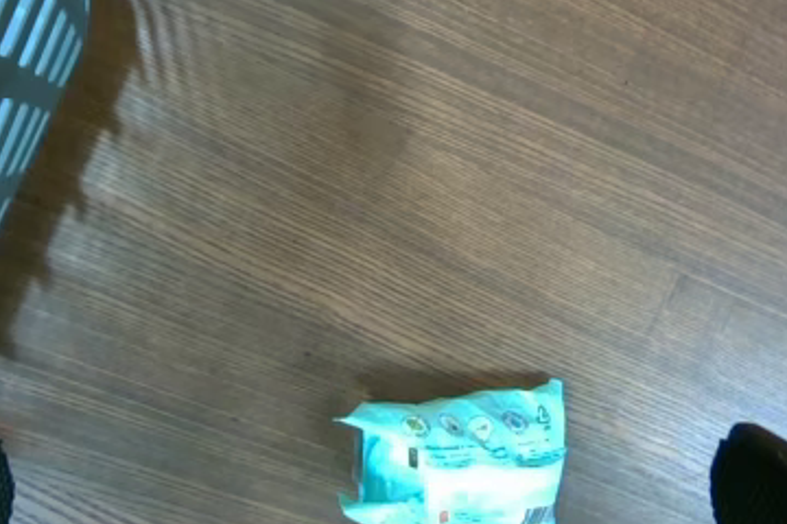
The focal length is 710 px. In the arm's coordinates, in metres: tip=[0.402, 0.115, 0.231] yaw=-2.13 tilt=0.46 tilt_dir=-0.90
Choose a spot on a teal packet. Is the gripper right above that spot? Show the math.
Teal packet: pixel (462, 455)
Going straight down, the gripper lands at: (279, 272)
Error right in the image ~ 0.080 m
Error up in the image ~ -0.079 m
Image right, in the arm's axes = (cos(yaw), sin(yaw)) = (cos(-2.13), sin(-2.13)) = (-0.531, -0.848)
Image up, in the arm's axes = (-sin(yaw), cos(yaw)) = (0.848, -0.531)
Move = error right * image right + error up * image up = 0.080 * (-0.531, -0.848) + (-0.079) * (0.848, -0.531) = (-0.109, -0.026) m
Goal = tip + move = (0.402, 0.115) + (-0.109, -0.026) = (0.293, 0.089) m
Length of the move = sqrt((-0.109)**2 + (-0.026)**2) = 0.112 m
Lined up (within 0.02 m)? 0.112 >= 0.02, so no
